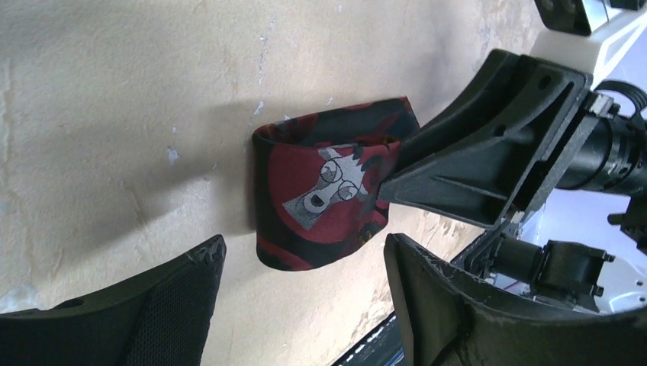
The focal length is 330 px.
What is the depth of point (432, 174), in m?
0.202
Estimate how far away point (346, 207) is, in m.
0.173
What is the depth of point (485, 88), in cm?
21.3
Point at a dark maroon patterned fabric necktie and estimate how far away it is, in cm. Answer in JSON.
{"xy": [326, 152], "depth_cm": 16.0}
